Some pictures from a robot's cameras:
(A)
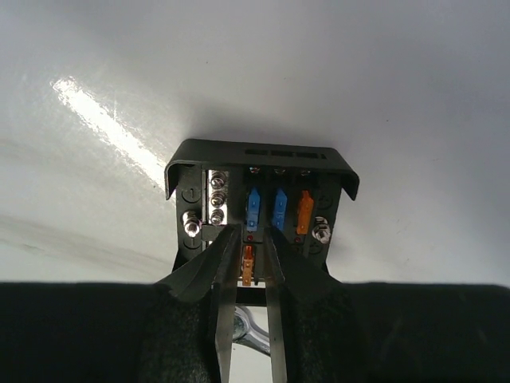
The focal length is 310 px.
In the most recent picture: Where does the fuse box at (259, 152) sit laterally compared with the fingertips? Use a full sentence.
Seen from the wrist camera, the fuse box at (259, 152) is offset from the fingertips by 0.7 cm to the right.

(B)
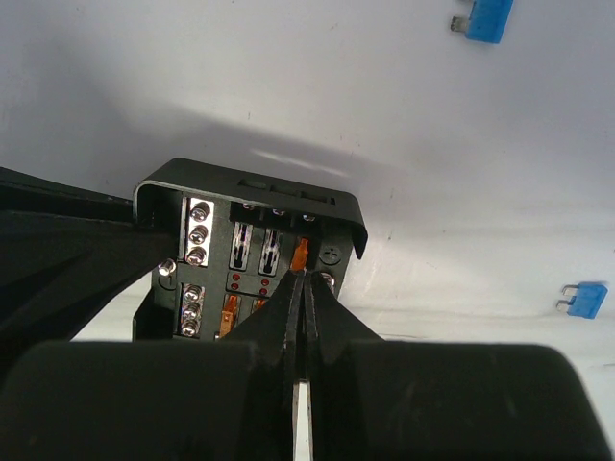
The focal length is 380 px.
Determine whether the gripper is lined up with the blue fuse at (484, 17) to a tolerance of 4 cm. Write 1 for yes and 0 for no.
0

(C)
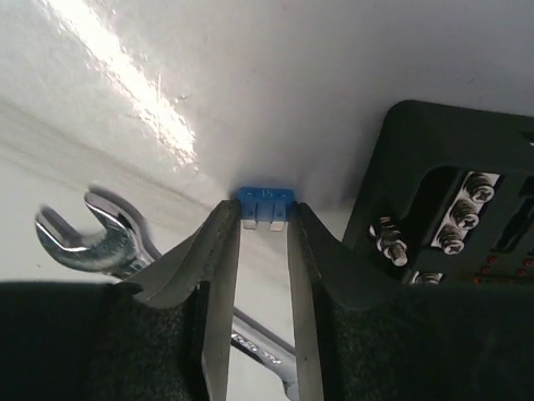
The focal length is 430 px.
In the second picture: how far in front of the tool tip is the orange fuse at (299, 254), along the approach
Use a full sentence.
The orange fuse at (299, 254) lies ahead of the gripper tips, along the gripper axis, by 1.0 cm.

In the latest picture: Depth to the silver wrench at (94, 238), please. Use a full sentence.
Looking through the camera, the silver wrench at (94, 238) is about 15.6 cm away.

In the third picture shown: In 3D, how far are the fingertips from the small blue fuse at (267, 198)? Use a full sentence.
From the end effector fingertips to the small blue fuse at (267, 198) it is 0.7 cm.

